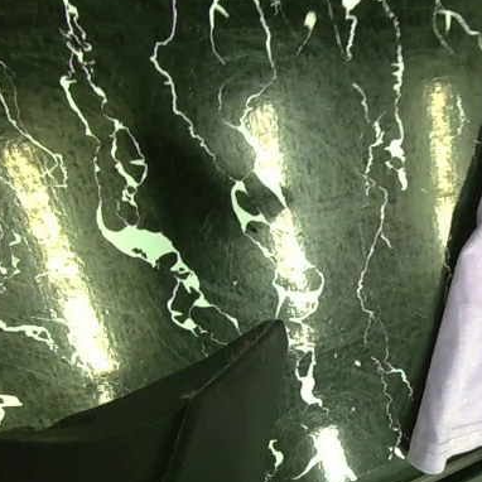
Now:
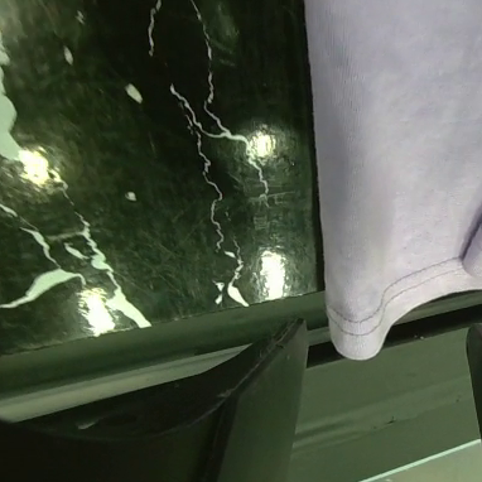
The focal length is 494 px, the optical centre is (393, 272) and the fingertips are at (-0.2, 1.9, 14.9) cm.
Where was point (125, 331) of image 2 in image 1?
out of view
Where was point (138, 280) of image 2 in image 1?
[352, 453]
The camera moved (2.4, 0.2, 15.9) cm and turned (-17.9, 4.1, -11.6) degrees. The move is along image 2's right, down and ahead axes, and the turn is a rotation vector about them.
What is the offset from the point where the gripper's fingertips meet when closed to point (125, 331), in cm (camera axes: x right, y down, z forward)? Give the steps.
In image 1: out of view, so can't triangulate
Depth ≈ 16.9 cm
Right of the camera = (x - centre x) × depth / focal length = (125 - 393) × 16.9 / 494 = -9.2 cm
Down from the camera = (y - centre y) × depth / focal length = (331 - 272) × 16.9 / 494 = 2.0 cm
Offset = (right, down, depth) - fingertips = (-9.2, 2.0, 16.9) - (-0.2, 1.9, 14.9) = (-9.0, 0.1, 2.0) cm
If I closed now, would that point be between the fingertips? no
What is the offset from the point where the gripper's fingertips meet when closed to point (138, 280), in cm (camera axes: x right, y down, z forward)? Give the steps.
In image 1: (352, 453)
Lens distortion: small
Without the rotation = (352, 453) rotated by (17.9, -4.1, 11.6) degrees = (301, 278)
Parallax in x = 301 - 138 = 163 px
Pixels from centre = 301 - 393 = -92 px
Depth = (focal length × move right - pixels from centre × move ahead) / parallax = (494 × 2.4 - (-92) × 15.9) / 163 = (1185.6 - (-1462.8)) / 163 = 2648.4 / 163 = 16.2 cm
Right of the camera = (x - centre x) × depth / focal length = (138 - 393) × 16.2 / 494 = -8.4 cm
Down from the camera = (y - centre y) × depth / focal length = (280 - 272) × 16.2 / 494 = 0.3 cm
Offset = (right, down, depth) - fingertips = (-8.4, 0.3, 16.2) - (-0.2, 1.9, 14.9) = (-8.2, -1.6, 1.3) cm
If I closed now, would that point be between the fingertips? no
